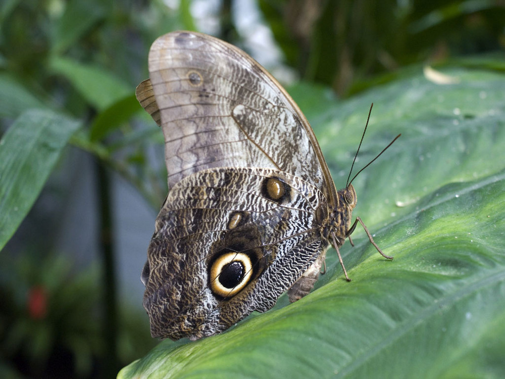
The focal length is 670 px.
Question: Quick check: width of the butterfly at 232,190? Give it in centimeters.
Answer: 7.5

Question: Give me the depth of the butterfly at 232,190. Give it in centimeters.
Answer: 22.0

